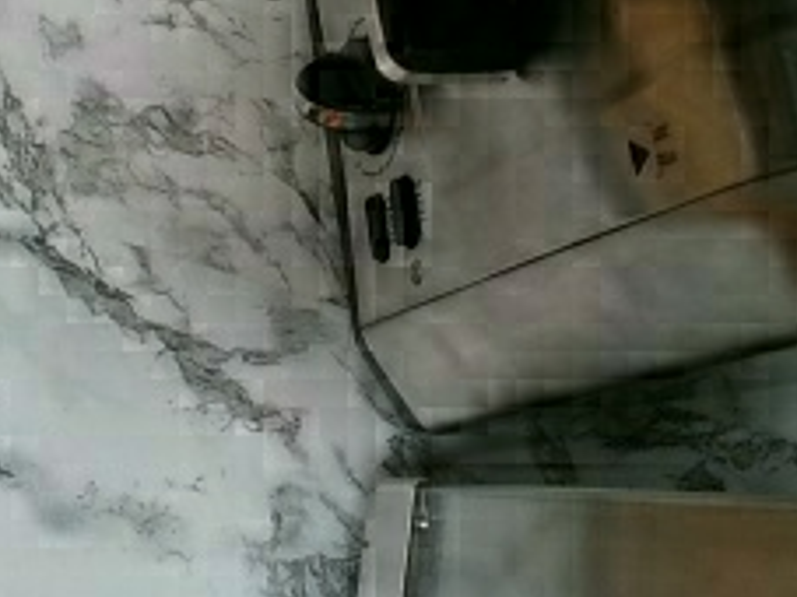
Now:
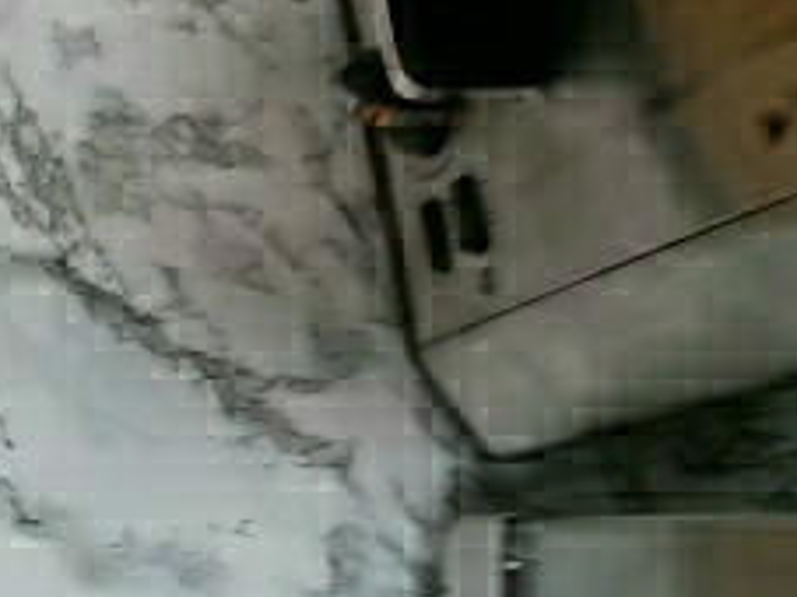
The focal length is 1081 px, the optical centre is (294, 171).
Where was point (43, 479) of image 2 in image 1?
[17, 436]
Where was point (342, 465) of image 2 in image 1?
[289, 431]
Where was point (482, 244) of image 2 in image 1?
[413, 239]
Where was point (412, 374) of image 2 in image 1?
[357, 351]
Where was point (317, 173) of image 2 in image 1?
[281, 163]
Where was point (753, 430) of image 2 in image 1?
[674, 410]
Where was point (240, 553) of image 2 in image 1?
[192, 506]
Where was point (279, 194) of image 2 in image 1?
[244, 182]
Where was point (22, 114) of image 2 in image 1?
[9, 102]
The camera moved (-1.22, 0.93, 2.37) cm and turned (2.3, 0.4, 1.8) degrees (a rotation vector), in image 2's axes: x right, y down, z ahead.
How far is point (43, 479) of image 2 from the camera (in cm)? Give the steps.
In image 1: (17, 436)
Lens distortion: small
With the camera's turn undone = (17, 436) rotated by (-2.3, -0.4, -1.8) degrees = (15, 492)
Shift in x = 15 - 43 = -28 px
Pixels from centre = 15 - 294 = -279 px
Depth = (focal length × move right - pixels from centre × move ahead) / shift = (1081 × (-1.22) - (-279) × 2.37) / (-28) = (-1318.82 - (-661.23)) / (-28) = -657.59 / (-28) = 23.5 cm
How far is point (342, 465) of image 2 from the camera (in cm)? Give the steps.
In image 1: (289, 431)
Lens distortion: small
With the camera's turn undone = (289, 431) rotated by (-2.3, -0.4, -1.8) degrees = (290, 478)
Shift in x = 290 - 342 = -52 px
Pixels from centre = 290 - 294 = -4 px
Depth = (focal length × move right - pixels from centre × move ahead) / shift = (1081 × (-1.22) - (-4) × 2.37) / (-52) = (-1318.82 - (-9.48)) / (-52) = -1309.34 / (-52) = 25.2 cm
